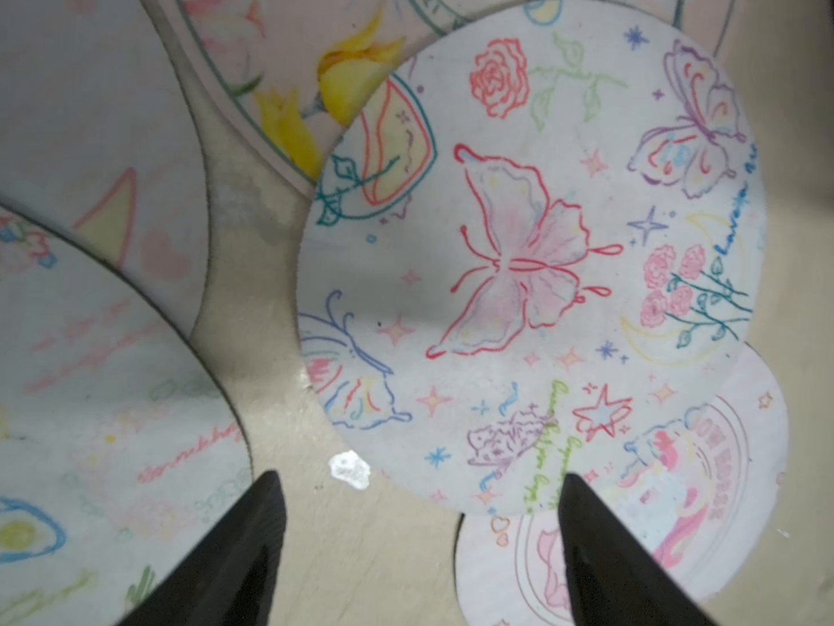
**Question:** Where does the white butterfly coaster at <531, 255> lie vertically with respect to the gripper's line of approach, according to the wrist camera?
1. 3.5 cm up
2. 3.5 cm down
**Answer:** 1.

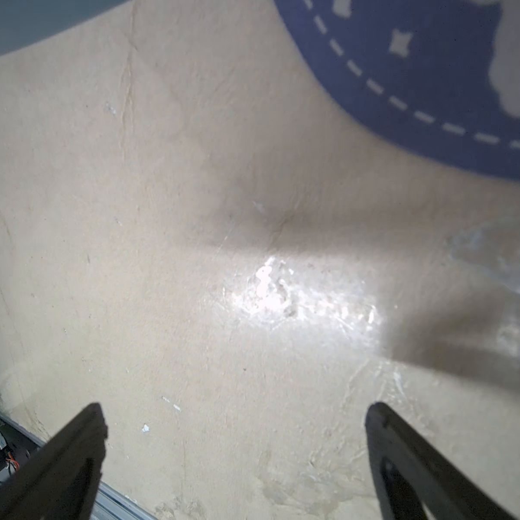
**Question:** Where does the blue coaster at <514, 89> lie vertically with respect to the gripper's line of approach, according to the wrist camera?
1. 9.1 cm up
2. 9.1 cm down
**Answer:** 1.

